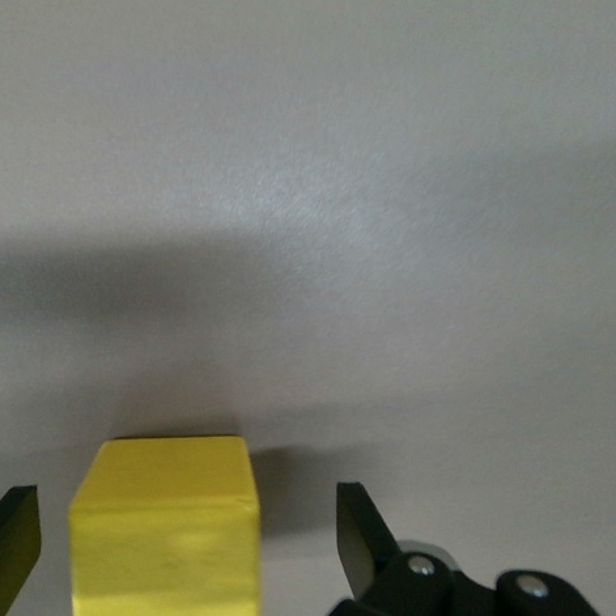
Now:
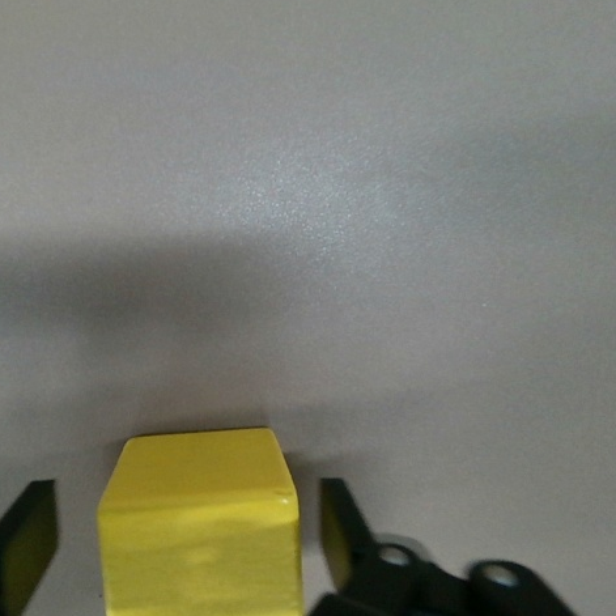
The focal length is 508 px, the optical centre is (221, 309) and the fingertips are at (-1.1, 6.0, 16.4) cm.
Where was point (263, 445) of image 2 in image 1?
[231, 453]
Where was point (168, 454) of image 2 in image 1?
[142, 457]
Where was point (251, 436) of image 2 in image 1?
[221, 443]
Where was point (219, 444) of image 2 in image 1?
[189, 450]
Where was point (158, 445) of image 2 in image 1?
[132, 449]
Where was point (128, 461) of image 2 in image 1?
[103, 463]
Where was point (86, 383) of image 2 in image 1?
[68, 385]
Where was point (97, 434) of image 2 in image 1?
[76, 435]
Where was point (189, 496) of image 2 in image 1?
[158, 499]
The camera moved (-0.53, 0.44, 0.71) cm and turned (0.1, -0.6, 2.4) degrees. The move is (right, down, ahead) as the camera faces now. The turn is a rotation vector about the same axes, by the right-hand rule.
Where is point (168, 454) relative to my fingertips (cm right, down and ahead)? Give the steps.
Same point in image 1: (142, 457)
Lens distortion: small
Corrected for the turn = (142, 457) rotated by (-0.1, 0.6, -2.4) degrees = (154, 461)
Shift in x = 154 − 168 = -14 px
Pixels from centre = 154 − 221 = -67 px
Depth = (focal length × move right − pixels from centre × move ahead) / shift = (508 × (-0.53) − (-67) × 0.71) / (-14) = (-269.24 − (-47.57)) / (-14) = -221.67 / (-14) = 15.8 cm
Right of the camera = (x − centre x) × depth / focal length = (168 − 221) × 15.8 / 508 = -1.6 cm
Down from the camera = (y − centre y) × depth / focal length = (454 − 309) × 15.8 / 508 = 4.5 cm
Offset = (right, down, depth) − fingertips = (-1.6, 4.5, 15.8) − (-1.1, 6.0, 16.4) = (-0.5, -1.5, -0.6) cm
Would closing now pinch that exact spot? maybe
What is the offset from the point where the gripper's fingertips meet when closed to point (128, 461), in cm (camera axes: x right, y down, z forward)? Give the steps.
Same point in image 1: (103, 463)
Lens distortion: small
Corrected for the turn = (103, 463) rotated by (-0.1, 0.6, -2.4) degrees = (115, 468)
Shift in x = 115 − 128 = -13 px
Pixels from centre = 115 − 221 = -106 px
Depth = (focal length × move right − pixels from centre × move ahead) / shift = (508 × (-0.53) − (-106) × 0.71) / (-13) = (-269.24 − (-75.26)) / (-13) = -193.98 / (-13) = 14.9 cm
Right of the camera = (x − centre x) × depth / focal length = (128 − 221) × 14.9 / 508 = -2.7 cm
Down from the camera = (y − centre y) × depth / focal length = (461 − 309) × 14.9 / 508 = 4.5 cm
Offset = (right, down, depth) − fingertips = (-2.7, 4.5, 14.9) − (-1.1, 6.0, 16.4) = (-1.6, -1.5, -1.5) cm
Would closing now pinch that exact spot? maybe
